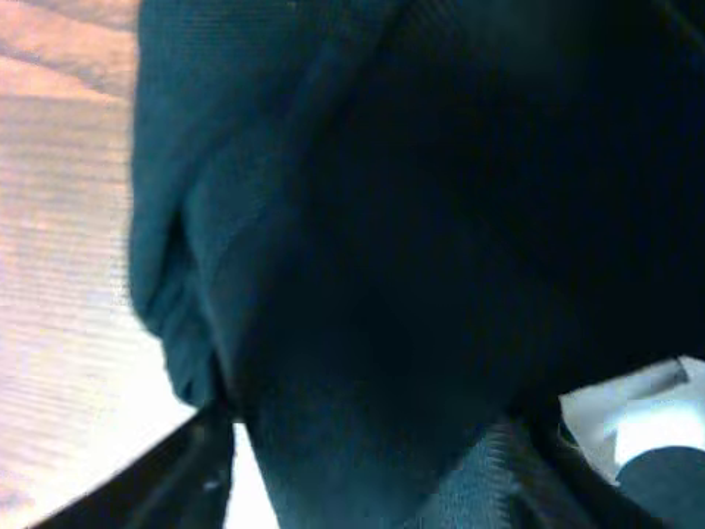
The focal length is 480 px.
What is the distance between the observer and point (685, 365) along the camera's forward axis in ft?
0.42

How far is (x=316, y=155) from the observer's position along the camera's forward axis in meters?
0.14

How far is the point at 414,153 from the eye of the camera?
13.7 centimetres

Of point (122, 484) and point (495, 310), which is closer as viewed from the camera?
point (122, 484)

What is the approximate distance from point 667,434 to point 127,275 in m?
0.18

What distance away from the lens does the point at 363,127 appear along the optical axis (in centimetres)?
13.9

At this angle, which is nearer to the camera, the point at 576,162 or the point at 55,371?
the point at 576,162

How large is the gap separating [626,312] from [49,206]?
0.639 feet

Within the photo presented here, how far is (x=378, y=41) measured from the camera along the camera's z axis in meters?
0.13

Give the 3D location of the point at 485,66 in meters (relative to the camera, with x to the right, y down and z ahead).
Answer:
(0.036, -0.053, 0.127)

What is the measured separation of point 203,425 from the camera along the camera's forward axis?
79 mm

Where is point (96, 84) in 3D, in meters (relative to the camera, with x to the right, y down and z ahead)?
(-0.085, -0.060, 0.158)

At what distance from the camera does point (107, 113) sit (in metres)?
0.16

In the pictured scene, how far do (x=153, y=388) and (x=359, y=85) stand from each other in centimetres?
14.0

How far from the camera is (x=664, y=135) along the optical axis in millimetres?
122

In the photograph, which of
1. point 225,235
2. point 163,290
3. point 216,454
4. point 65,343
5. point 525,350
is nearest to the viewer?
point 216,454

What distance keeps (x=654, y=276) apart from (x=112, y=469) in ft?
0.72
